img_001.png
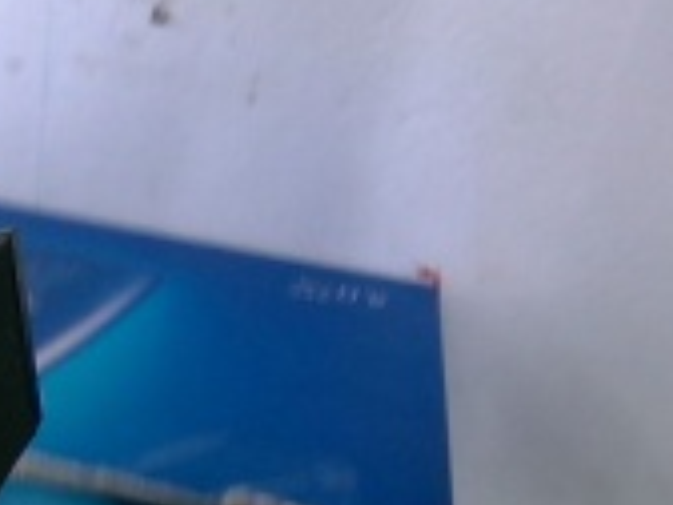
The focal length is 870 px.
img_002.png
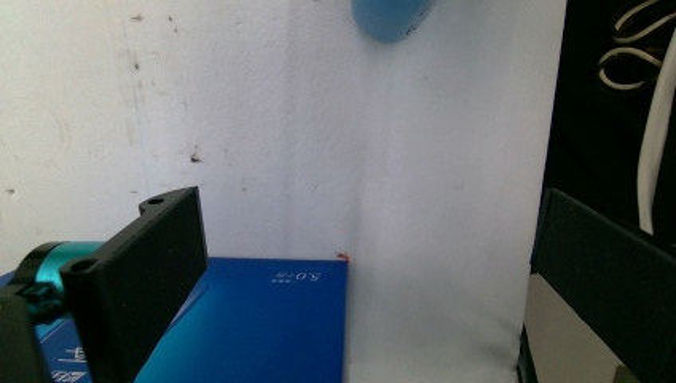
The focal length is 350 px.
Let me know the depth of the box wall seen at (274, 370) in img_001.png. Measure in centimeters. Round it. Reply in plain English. I'd say 23 cm.
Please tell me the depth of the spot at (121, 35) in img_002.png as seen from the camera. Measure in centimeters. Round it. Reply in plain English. Estimated at 24 cm.
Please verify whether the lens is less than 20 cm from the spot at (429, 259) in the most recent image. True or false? false
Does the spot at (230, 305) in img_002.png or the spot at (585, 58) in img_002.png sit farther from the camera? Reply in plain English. Farther: the spot at (585, 58) in img_002.png
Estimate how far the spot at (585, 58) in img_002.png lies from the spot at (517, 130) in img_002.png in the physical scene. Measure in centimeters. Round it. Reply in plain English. Looks like 16 cm.
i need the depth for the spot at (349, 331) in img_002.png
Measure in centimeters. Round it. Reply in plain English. I'd estimate 29 cm.
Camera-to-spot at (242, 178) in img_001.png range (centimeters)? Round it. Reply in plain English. Looks like 32 cm.
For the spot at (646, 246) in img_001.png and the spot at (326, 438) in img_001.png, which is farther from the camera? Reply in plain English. Farther: the spot at (646, 246) in img_001.png
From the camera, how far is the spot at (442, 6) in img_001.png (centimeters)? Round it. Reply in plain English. 30 cm, roughly.
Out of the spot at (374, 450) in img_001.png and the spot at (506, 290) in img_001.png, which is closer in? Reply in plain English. The spot at (374, 450) in img_001.png.
